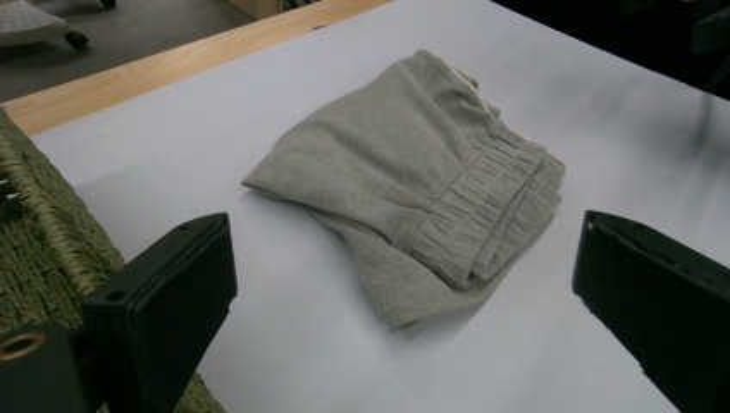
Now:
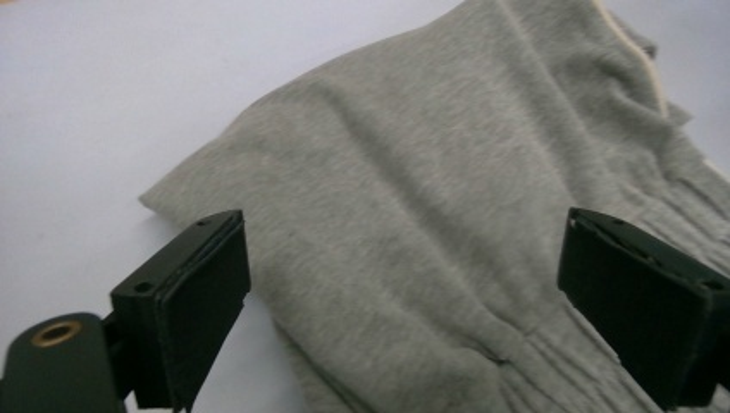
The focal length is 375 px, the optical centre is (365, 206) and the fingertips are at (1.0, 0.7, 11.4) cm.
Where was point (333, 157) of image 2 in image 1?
[333, 152]
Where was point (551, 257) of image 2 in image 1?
[442, 172]
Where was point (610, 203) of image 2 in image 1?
[466, 150]
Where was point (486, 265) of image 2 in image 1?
[415, 180]
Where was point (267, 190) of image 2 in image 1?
[307, 168]
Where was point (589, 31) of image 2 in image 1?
[447, 78]
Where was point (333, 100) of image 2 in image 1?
[326, 127]
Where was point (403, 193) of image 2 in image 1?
[371, 162]
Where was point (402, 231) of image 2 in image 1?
[374, 176]
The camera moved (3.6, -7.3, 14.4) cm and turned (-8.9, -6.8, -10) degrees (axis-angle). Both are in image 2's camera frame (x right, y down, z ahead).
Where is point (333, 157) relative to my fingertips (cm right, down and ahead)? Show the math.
In image 1: (333, 152)
Lens distortion: small
Without the rotation = (333, 152) rotated by (8.9, 6.8, 10) degrees = (393, 90)
Disparity in y = 90 − 157 = -67 px
Pixels from centre = 90 − 206 = -116 px
Depth = (focal length × move down − pixels from centre × move ahead) / disparity = (375 × (-7.3) − (-116) × 14.4) / (-67) = (-2737.5 − (-1670.4)) / (-67) = -1067.1 / (-67) = 15.9 cm
Right of the camera = (x − centre x) × depth / focal length = (333 − 365) × 15.9 / 375 = -1.4 cm
Down from the camera = (y − centre y) × depth / focal length = (157 − 206) × 15.9 / 375 = -2.1 cm
Offset = (right, down, depth) − fingertips = (-1.4, -2.1, 15.9) − (1.0, 0.7, 11.4) = (-2.4, -2.8, 4.5) cm
If I closed now, would that point be between the fingertips? no
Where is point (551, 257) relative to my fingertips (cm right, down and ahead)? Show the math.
In image 1: (442, 172)
Lens distortion: small
Without the rotation = (442, 172) rotated by (8.9, 6.8, 10) degrees = (502, 129)
Disparity in y = 129 − 257 = -128 px
Pixels from centre = 129 − 206 = -77 px
Depth = (focal length × move down − pixels from centre × move ahead) / disparity = (375 × (-7.3) − (-77) × 14.4) / (-128) = (-2737.5 − (-1108.8)) / (-128) = -1628.7 / (-128) = 12.7 cm
Right of the camera = (x − centre x) × depth / focal length = (551 − 365) × 12.7 / 375 = 6.3 cm
Down from the camera = (y − centre y) × depth / focal length = (257 − 206) × 12.7 / 375 = 1.7 cm
Offset = (right, down, depth) − fingertips = (6.3, 1.7, 12.7) − (1.0, 0.7, 11.4) = (5.3, 1.0, 1.3) cm
If I closed now, would that point be between the fingertips? no
